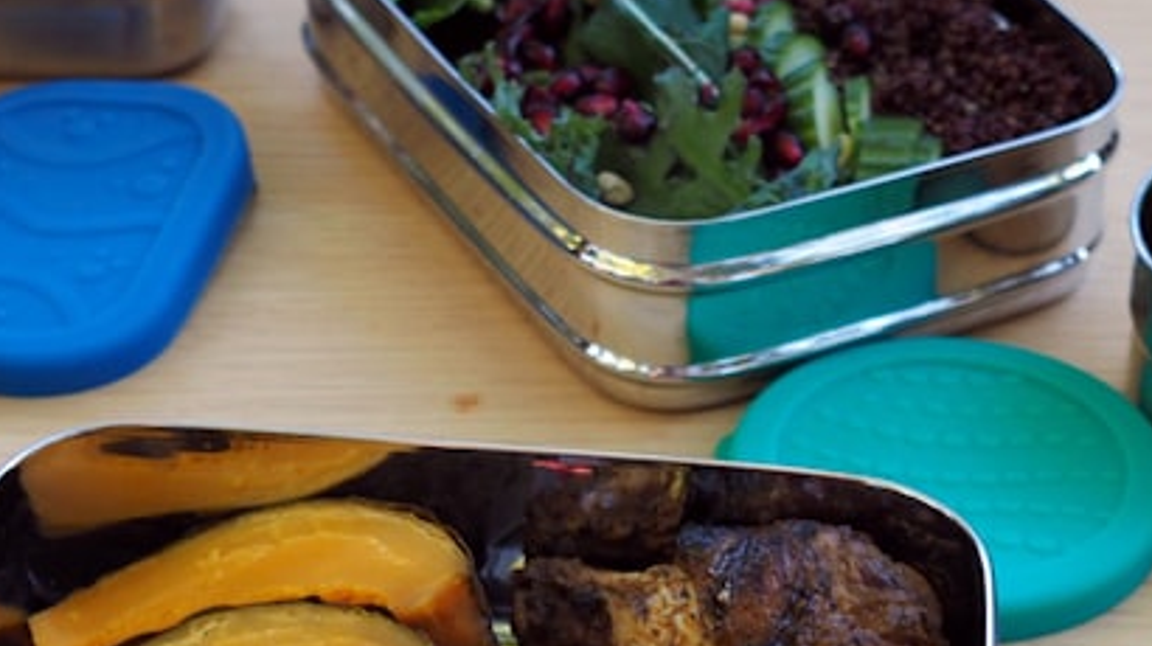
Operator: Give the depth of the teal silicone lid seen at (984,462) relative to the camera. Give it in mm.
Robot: 687 mm
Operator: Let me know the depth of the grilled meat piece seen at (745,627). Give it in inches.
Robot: 24 in
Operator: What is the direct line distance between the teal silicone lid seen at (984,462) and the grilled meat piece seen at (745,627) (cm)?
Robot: 10 cm
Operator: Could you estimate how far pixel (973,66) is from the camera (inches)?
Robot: 29 in
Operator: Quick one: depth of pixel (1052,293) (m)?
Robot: 0.73 m
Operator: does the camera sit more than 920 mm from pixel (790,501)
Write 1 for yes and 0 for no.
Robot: 0
